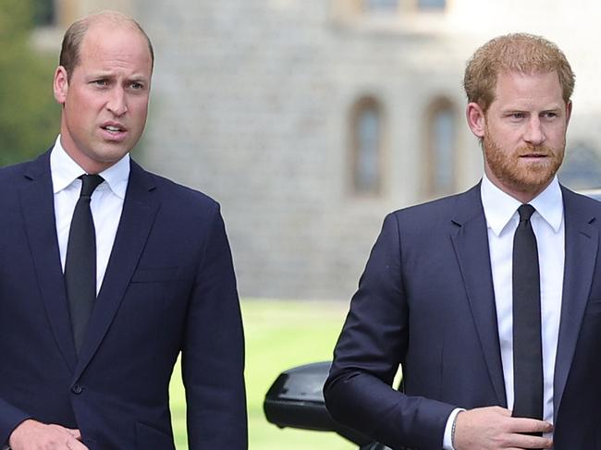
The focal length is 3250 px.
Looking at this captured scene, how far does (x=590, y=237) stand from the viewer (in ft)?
24.5

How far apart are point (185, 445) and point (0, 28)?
2986 centimetres

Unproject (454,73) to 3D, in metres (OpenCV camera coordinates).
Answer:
(2.60, -2.56, 54.84)

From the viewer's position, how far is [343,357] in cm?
760

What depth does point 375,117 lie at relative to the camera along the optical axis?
55500 millimetres

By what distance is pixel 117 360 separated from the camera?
7535 millimetres

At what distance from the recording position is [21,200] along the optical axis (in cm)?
769

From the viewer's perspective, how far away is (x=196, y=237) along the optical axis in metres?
7.88

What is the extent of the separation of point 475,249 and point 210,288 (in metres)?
0.71

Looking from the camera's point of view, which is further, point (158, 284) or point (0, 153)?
point (0, 153)

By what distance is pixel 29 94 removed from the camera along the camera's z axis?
4806 cm

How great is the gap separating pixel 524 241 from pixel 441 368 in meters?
0.35

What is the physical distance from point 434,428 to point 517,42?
0.91 metres

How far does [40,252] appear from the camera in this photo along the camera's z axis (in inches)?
297

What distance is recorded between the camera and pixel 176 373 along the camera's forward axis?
2831 centimetres

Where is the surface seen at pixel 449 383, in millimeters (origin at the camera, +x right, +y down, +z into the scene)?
(339, 361, 7371)

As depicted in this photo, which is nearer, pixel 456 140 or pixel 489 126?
pixel 489 126

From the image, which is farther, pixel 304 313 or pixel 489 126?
pixel 304 313

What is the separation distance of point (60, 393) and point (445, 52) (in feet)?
156

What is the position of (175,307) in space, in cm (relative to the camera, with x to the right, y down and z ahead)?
(-30, 20, 771)

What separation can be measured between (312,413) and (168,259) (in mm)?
1108
